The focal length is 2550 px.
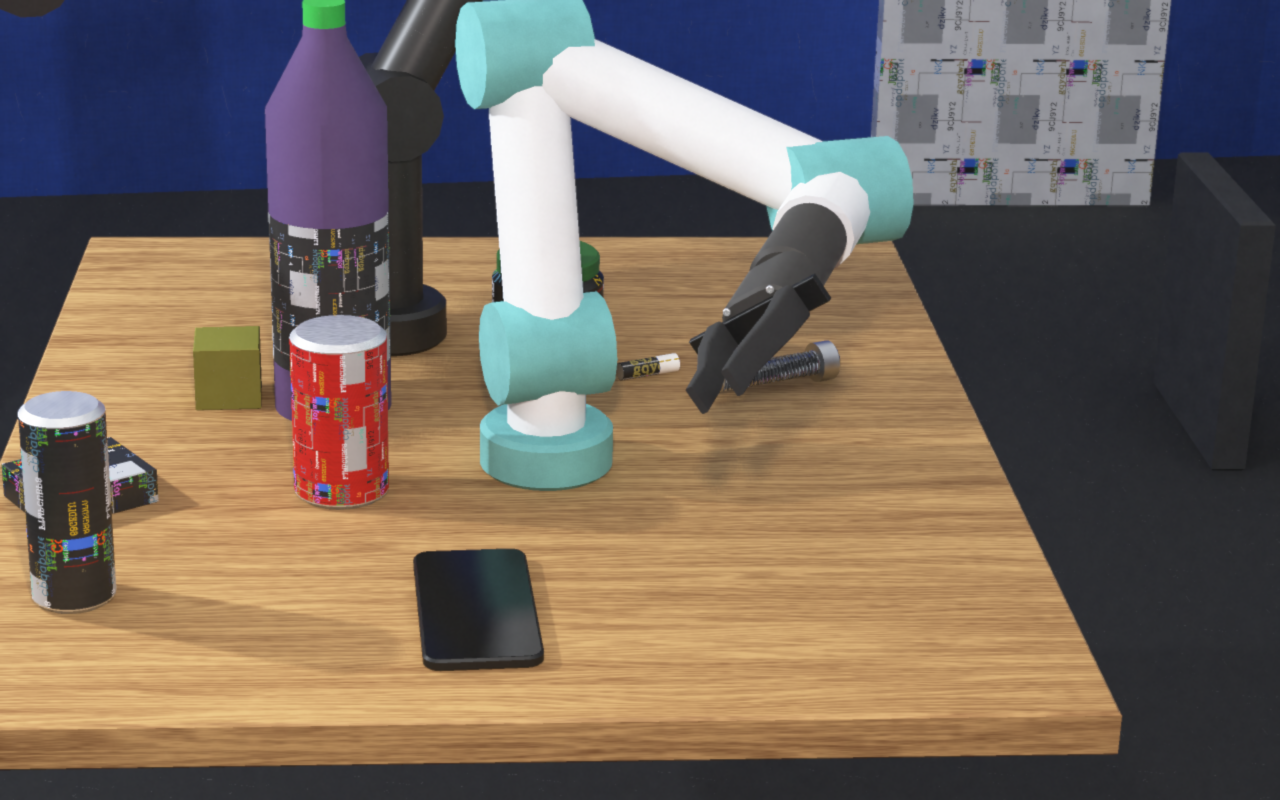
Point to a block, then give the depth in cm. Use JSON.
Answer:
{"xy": [227, 368], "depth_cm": 191.4}

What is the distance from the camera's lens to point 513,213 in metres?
1.774

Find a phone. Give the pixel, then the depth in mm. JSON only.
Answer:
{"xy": [476, 610], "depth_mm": 1615}

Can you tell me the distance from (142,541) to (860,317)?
69.2 centimetres

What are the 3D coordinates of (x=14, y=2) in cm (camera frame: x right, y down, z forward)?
(-46.4, -29.5, 189.7)

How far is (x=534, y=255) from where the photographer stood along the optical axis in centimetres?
177.4

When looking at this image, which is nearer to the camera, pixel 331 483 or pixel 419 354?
pixel 331 483

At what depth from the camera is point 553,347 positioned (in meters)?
1.774

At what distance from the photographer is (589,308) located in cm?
179.4

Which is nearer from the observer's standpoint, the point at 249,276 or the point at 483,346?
the point at 483,346

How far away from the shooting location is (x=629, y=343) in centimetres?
207.4

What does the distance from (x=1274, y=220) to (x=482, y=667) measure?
10.480ft

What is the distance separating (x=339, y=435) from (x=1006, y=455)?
189.3 cm

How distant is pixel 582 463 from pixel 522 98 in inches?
10.20

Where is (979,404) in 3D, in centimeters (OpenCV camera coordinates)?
(48.7, 0.6, 366.4)

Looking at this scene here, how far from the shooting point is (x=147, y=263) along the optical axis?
222.4cm

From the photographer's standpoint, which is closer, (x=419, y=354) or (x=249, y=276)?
(x=419, y=354)

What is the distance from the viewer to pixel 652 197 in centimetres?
451.4

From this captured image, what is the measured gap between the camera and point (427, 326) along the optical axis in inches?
80.16
